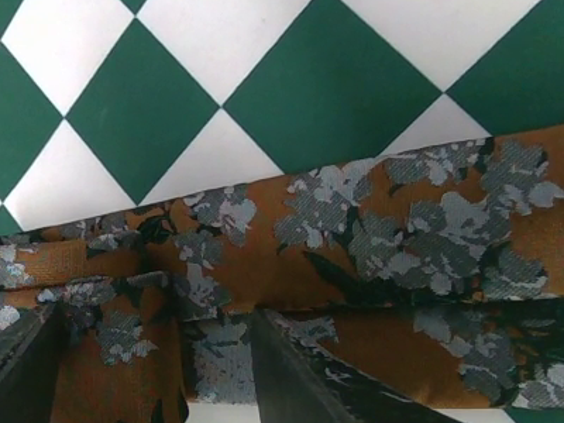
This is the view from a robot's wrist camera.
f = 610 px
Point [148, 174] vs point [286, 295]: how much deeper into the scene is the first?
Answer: Around 2.5 centimeters.
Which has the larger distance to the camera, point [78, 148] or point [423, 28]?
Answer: Point [78, 148].
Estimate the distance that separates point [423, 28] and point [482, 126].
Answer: Around 2.4 centimeters.
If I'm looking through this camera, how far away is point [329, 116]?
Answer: Around 14.7 centimeters.
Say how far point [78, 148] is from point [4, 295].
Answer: Around 5.0 centimeters.
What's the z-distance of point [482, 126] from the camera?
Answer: Around 13.6 centimeters.
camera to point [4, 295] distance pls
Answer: Around 14.8 centimeters.
